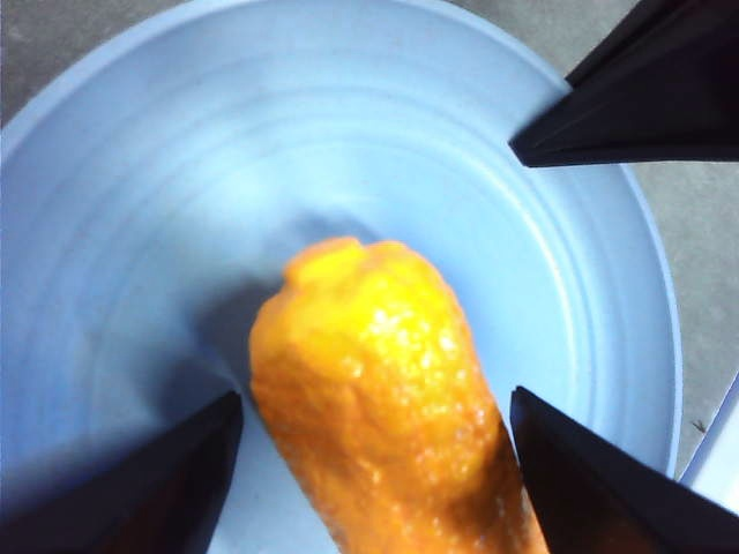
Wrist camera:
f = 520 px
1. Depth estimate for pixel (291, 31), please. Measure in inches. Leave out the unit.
5.1
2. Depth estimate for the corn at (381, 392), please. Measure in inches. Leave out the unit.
4.2
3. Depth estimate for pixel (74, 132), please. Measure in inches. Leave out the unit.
4.4
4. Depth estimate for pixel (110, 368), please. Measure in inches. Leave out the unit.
5.1
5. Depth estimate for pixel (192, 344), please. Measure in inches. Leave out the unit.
5.6
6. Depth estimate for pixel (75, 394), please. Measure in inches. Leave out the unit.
4.8
